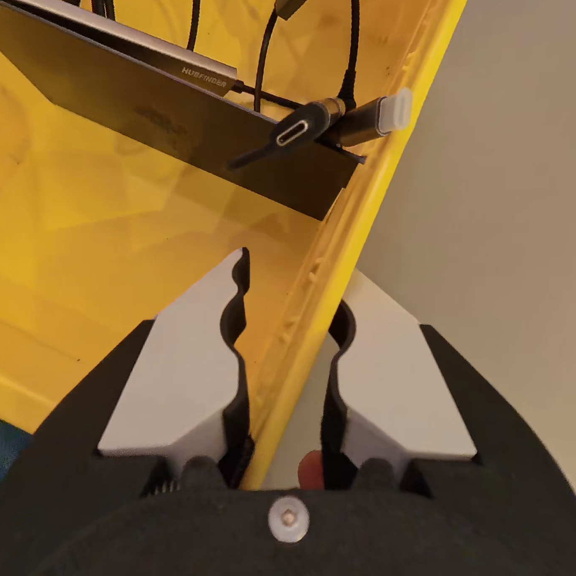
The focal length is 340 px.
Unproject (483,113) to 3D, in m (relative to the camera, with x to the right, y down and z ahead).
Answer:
(0.126, -0.113, 0.219)

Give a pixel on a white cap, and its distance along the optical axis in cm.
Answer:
[396, 111], 9.3 cm

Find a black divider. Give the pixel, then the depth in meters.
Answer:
(154, 119), 0.164 meters

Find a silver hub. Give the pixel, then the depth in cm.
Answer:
(128, 36), 14.4 cm

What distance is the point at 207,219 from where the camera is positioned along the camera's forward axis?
0.20 meters

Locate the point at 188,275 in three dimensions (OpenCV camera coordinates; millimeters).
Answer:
(-57, -7, 192)

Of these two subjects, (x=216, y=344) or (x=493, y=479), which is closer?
(x=493, y=479)

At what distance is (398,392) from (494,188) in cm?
19.1

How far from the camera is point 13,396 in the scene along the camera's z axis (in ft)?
0.45

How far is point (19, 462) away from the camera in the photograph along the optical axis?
0.06 metres

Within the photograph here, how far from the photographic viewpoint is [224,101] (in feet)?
0.41

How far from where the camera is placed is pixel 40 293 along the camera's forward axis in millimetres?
188

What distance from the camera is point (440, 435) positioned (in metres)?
0.07

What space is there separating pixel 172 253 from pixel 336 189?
3.94 inches

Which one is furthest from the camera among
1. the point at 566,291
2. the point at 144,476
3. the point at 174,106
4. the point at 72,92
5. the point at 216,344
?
the point at 566,291

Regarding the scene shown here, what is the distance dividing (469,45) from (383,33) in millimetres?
65

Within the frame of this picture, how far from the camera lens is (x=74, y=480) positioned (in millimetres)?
58

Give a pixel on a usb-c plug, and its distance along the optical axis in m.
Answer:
(298, 132), 0.113 m

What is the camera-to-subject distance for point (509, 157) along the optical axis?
0.701ft

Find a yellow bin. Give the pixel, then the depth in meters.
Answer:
[15, 232], 0.191 meters

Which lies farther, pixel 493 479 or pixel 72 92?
pixel 72 92

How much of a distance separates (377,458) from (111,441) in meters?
0.05
